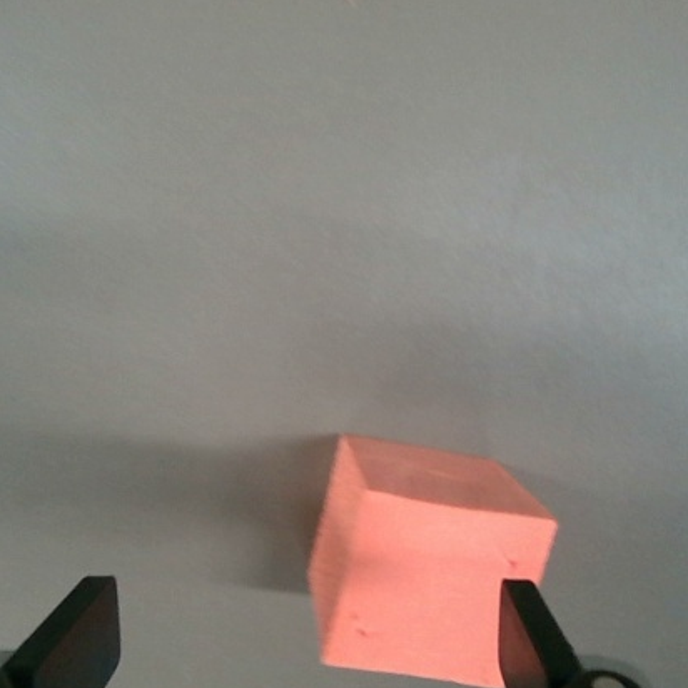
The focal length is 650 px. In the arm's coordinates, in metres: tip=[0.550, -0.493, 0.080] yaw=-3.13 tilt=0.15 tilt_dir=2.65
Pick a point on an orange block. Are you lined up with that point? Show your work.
Orange block: pixel (423, 530)
Where the gripper would land: (293, 501)
Gap right in the image ~ 0.035 m
Gap up in the image ~ 0.011 m (as if seen from straight overhead; perspective puts the point's pixel below the landing spot)
Image right, in the arm's axes = (cos(yaw), sin(yaw)) = (cos(-3.13), sin(-3.13)) = (-1.000, -0.012)
Image up, in the arm's axes = (-sin(yaw), cos(yaw)) = (0.012, -1.000)
Move = gap right * image right + gap up * image up = 0.035 * (-1.000, -0.012) + 0.011 * (0.012, -1.000) = (-0.035, -0.011) m
New position = tip + move = (0.550, -0.493) + (-0.035, -0.011) = (0.515, -0.504) m
Length of the move = sqrt((-0.035)**2 + (-0.011)**2) = 0.037 m
Lined up (within 0.02 m)? 0.037 >= 0.02, so no
